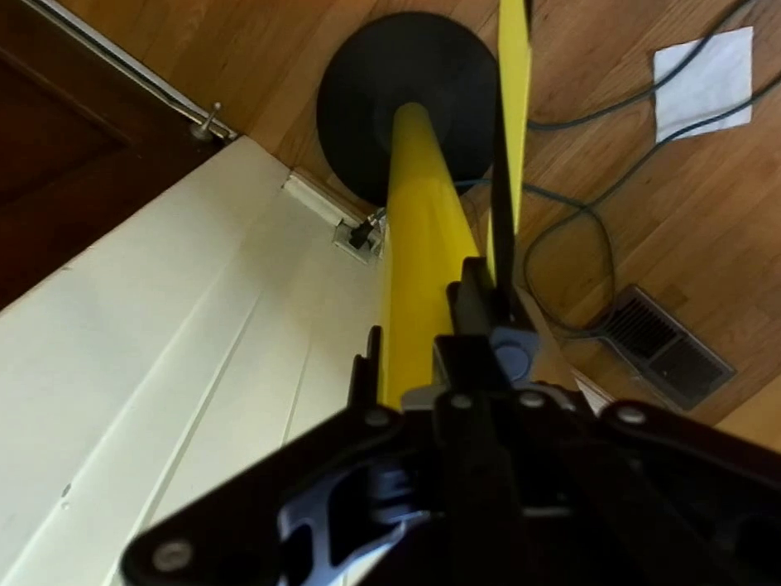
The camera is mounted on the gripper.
0.2 m: is the vent @ (669, 357) wider than that? Nope
how far away is the vent @ (669, 357) from the camera in this shot 1.3 m
